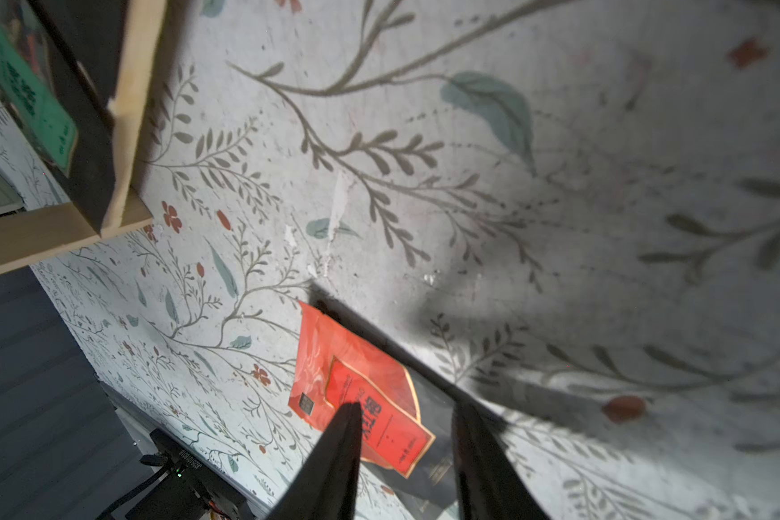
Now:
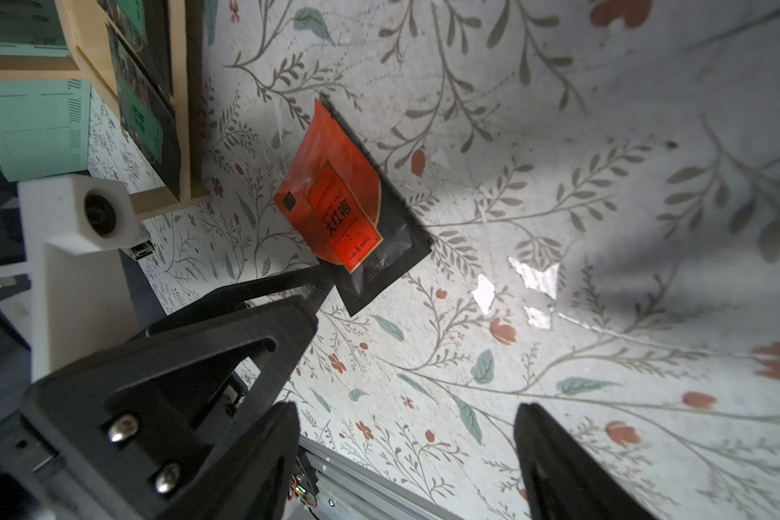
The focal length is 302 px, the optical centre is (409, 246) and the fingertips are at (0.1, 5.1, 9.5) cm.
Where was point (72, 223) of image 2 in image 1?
out of view
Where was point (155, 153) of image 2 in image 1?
[55, 155]
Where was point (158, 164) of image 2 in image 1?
[62, 175]
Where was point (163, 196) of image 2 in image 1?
[70, 222]
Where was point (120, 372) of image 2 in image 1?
out of view
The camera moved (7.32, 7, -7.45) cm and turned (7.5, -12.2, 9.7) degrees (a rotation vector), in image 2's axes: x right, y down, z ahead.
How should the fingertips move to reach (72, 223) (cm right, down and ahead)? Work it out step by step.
In image 1: out of view, so can't triangulate
Depth ≈ 13.0 cm
Right of the camera = (x - centre x) × depth / focal length = (72 - 409) × 13.0 / 302 = -14.5 cm
Down from the camera = (y - centre y) × depth / focal length = (223 - 246) × 13.0 / 302 = -1.0 cm
Offset = (right, down, depth) - fingertips = (-14.5, -1.0, 13.0) - (0.1, 5.1, 9.5) = (-14.6, -6.1, 3.5) cm
Between the fingers? no
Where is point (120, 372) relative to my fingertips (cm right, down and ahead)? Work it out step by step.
In image 1: out of view, so can't triangulate
Depth ≈ 10.1 cm
Right of the camera ≈ -9.7 cm
Down from the camera ≈ 3.9 cm
Offset = (right, down, depth) - fingertips = (-9.7, 3.9, 10.1) - (0.1, 5.1, 9.5) = (-9.8, -1.2, 0.6) cm
Between the fingers? no
